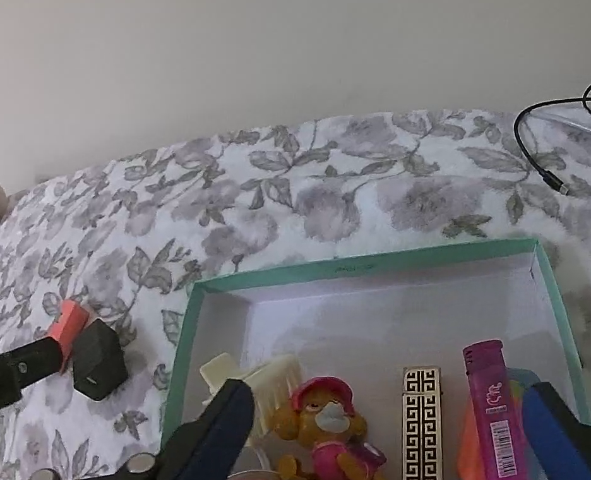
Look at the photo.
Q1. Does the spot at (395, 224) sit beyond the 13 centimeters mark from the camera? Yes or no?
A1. Yes.

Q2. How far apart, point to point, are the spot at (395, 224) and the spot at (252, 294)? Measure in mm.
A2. 116 millimeters.

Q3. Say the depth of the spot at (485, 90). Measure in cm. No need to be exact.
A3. 36 centimeters.

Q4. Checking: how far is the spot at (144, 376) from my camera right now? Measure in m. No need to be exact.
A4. 0.27 meters.

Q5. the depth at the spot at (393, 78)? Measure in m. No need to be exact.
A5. 0.38 meters.

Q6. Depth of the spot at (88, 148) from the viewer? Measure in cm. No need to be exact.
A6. 58 centimeters.

